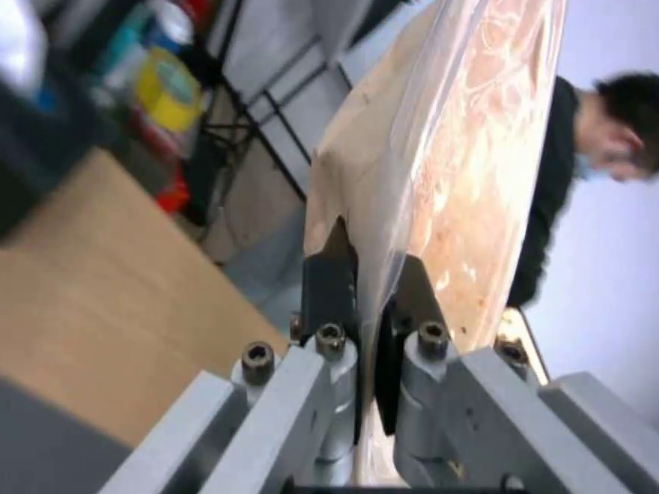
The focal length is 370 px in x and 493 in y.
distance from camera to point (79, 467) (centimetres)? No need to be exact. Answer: 34 centimetres
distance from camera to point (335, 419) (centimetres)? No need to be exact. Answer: 10 centimetres
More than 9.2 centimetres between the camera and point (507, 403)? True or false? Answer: False
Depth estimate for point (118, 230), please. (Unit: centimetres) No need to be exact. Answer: 48 centimetres
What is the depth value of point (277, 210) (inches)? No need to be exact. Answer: 110 inches
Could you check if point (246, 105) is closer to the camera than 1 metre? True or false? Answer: False
